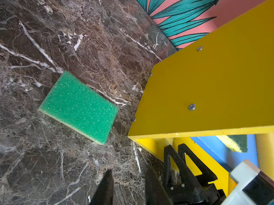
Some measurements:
* **sideways move to the green sponge @ 79,107:** 0.08 meters to the left
